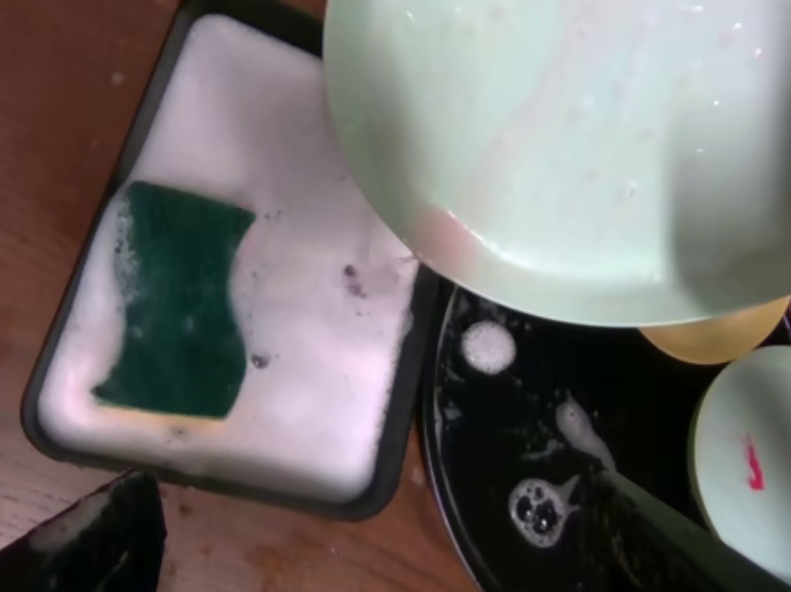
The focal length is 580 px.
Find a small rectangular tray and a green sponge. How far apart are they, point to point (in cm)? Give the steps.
Small rectangular tray: at (68, 418), depth ≈ 27.7 cm
Green sponge: at (180, 296), depth ≈ 29.6 cm
Offset in the image plane ≈ 7.6 cm
Depth offset = 29.6 - 27.7 = 1.9 cm
Distance = √(offset in the image plane² + depth offset²) = √(7.6² + 1.9²) = 7.8 cm
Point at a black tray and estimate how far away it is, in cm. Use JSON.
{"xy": [514, 440], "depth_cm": 38.3}
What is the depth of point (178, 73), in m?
0.331
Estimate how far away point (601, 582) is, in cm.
9.0
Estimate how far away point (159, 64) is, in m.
0.335
